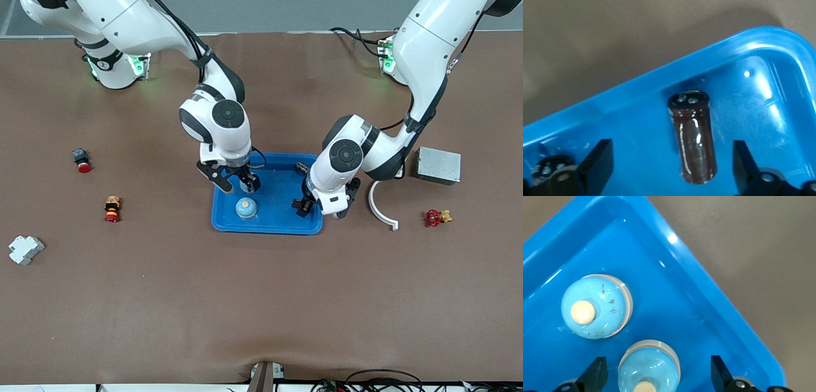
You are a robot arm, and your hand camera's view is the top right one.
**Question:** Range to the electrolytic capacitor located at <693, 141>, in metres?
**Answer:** Around 0.164 m.

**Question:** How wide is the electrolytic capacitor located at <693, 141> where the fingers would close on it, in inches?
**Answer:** Approximately 1.0 in.

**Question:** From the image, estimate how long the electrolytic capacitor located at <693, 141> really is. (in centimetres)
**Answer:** I'd say 6.9 cm.

